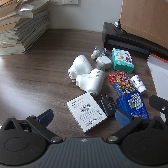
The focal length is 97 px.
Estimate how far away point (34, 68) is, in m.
0.304
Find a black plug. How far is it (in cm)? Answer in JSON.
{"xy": [107, 105], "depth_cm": 21.9}
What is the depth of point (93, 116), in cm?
19.7
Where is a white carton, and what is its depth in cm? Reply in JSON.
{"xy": [87, 112], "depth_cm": 20.3}
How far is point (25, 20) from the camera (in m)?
0.275
